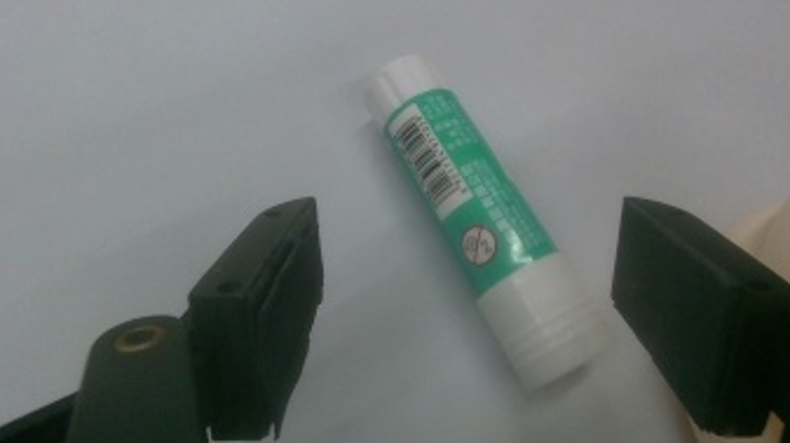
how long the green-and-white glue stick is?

3.8 inches

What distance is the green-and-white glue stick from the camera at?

4.7 inches

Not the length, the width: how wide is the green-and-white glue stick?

0.9 inches

